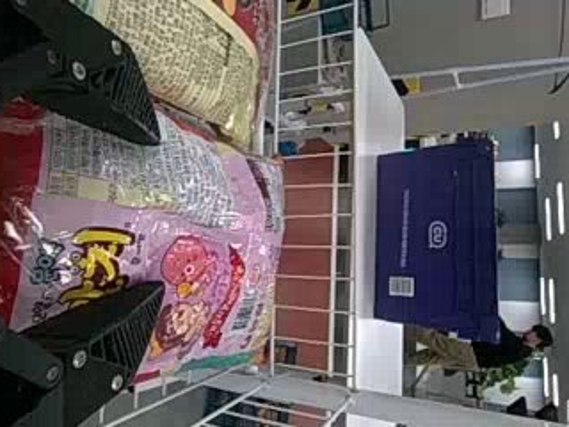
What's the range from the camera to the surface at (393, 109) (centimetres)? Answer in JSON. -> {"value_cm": 140.9}
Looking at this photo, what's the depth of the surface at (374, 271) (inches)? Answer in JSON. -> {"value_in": 44.5}
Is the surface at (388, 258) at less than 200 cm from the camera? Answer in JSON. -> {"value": true}
